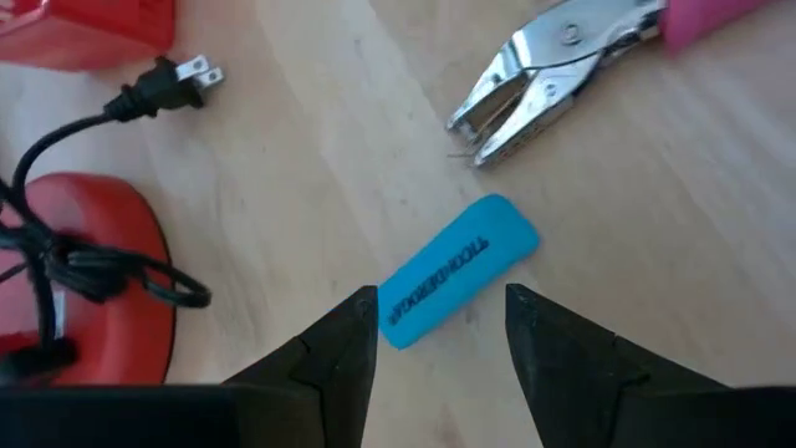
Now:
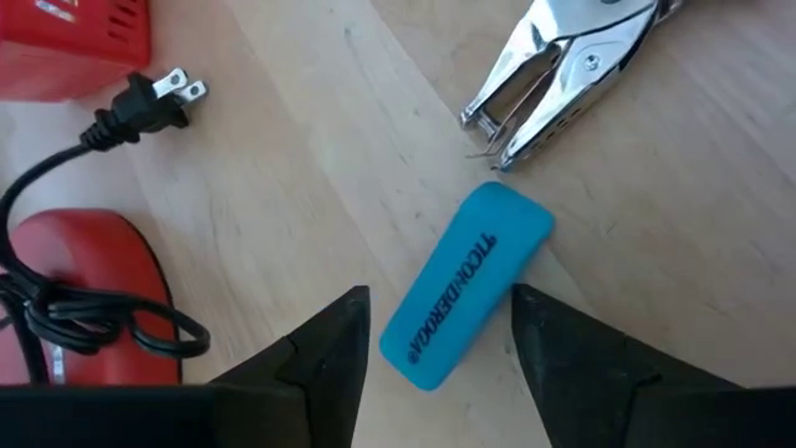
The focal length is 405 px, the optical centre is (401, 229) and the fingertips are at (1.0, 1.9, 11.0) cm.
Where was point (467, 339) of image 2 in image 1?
[445, 312]
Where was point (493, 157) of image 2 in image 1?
[469, 158]
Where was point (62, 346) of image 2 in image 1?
[73, 293]
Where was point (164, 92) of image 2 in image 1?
[185, 75]
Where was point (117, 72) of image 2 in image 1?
[139, 52]
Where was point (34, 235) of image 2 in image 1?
[46, 193]
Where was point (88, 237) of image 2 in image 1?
[98, 199]
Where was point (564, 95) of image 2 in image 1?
[528, 113]
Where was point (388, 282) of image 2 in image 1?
[375, 258]
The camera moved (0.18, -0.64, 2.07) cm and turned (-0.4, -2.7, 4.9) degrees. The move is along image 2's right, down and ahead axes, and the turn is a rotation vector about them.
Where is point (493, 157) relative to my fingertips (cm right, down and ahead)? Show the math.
Match in image 1: (469, 158)
Lens distortion: small, but the parallax is too slight for a reliable depth
Depth by eye: about 10.6 cm
Right of the camera = (x - centre x) * depth / focal length = (493 - 401) * 10.6 / 405 = 2.4 cm
Down from the camera = (y - centre y) * depth / focal length = (157 - 229) * 10.6 / 405 = -1.9 cm
Offset = (right, down, depth) - fingertips = (2.4, -1.9, 10.6) - (1.0, 1.9, 11.0) = (1.4, -3.8, -0.4) cm
Is that point where the fingertips would close? no
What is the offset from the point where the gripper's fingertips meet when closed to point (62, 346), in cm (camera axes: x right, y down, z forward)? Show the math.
Match in image 1: (73, 293)
Lens distortion: small
Without the rotation = (73, 293) rotated by (0.4, 2.7, -4.9) degrees = (110, 314)
Shift in x = 110 - 62 = 48 px
Pixels from centre = 110 - 401 = -291 px
Depth = (focal length * move right - pixels from centre * move ahead) / shift = (405 * 0.18 - (-291) * 2.07) / 48 = (72.9 - (-602.37)) / 48 = 675.27 / 48 = 14.1 cm
Right of the camera: about -12.0 cm
Down from the camera: about 4.2 cm
Offset = (right, down, depth) - fingertips = (-12.0, 4.2, 14.1) - (1.0, 1.9, 11.0) = (-13.0, 2.3, 3.1) cm
Is that point where the fingertips would close? no
